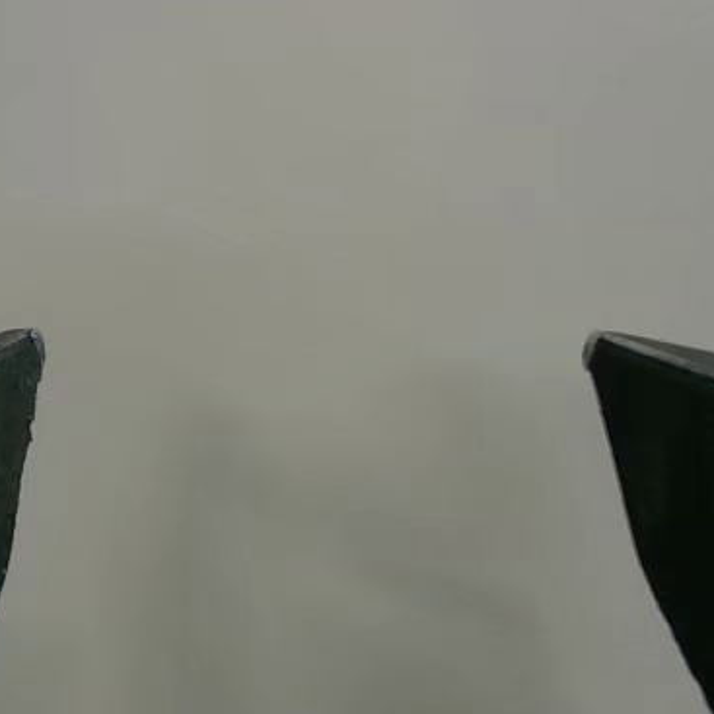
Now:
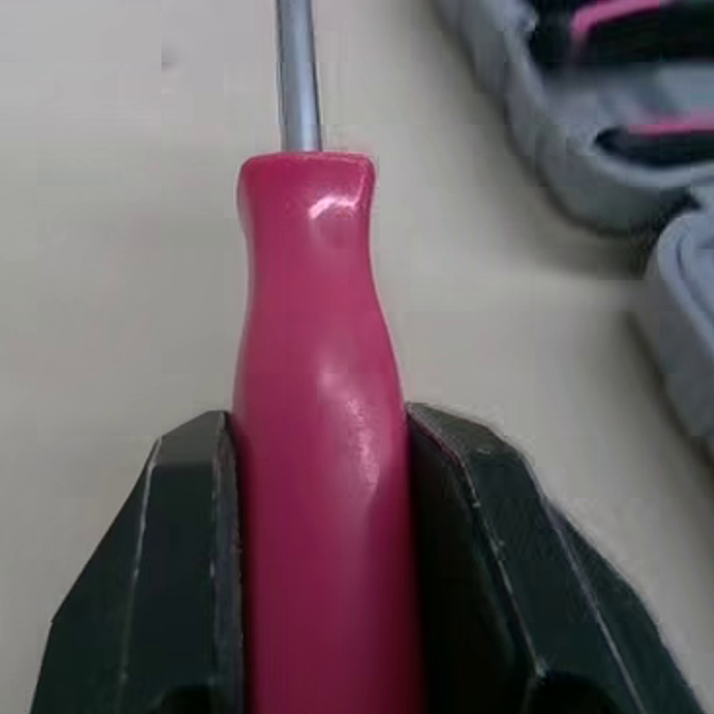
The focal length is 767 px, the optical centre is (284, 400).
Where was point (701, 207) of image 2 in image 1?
out of view
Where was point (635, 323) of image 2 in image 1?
out of view
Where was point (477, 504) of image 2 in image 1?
on the gripper
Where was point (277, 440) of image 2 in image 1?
out of view
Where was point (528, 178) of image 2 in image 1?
out of view
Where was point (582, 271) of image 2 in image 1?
out of view
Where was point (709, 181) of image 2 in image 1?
out of view
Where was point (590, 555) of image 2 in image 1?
on the gripper
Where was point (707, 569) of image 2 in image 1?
out of view
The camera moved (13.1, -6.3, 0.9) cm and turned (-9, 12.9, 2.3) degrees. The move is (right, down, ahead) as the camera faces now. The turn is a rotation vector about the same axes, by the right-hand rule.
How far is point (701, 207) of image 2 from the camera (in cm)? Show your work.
Match in image 1: out of view, so can't triangulate
Depth ≈ 16.7 cm
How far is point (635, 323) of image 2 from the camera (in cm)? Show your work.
Match in image 1: out of view, so can't triangulate
Depth ≈ 16.5 cm
